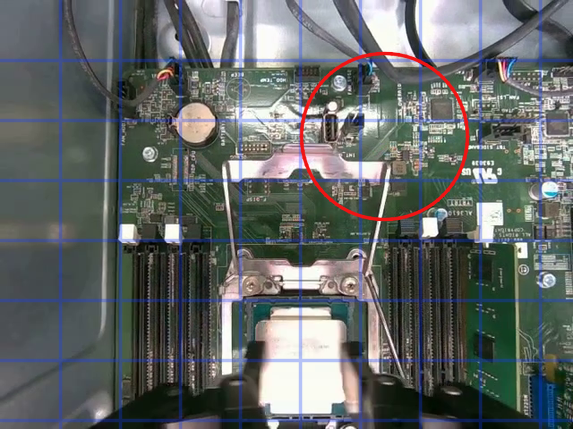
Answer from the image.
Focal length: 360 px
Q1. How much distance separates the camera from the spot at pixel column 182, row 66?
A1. The camera is 16.7 centimetres from the spot at pixel column 182, row 66.

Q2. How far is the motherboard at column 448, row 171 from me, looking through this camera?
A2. Maybe 17.6 centimetres.

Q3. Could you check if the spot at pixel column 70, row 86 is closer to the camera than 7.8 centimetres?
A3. No

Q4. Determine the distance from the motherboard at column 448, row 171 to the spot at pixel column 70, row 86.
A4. 17.4 centimetres

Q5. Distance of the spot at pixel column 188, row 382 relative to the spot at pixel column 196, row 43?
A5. That's roughly 17.4 centimetres.

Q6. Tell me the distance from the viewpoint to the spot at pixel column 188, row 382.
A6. The camera is 16.9 centimetres from the spot at pixel column 188, row 382.

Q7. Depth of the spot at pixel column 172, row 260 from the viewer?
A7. It's 17.0 centimetres away.

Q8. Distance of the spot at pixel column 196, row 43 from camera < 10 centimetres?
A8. No

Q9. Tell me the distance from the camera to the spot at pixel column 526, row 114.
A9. It's 17.7 centimetres away.

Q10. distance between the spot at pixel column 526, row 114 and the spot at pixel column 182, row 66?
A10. Straight line: 17.2 centimetres.

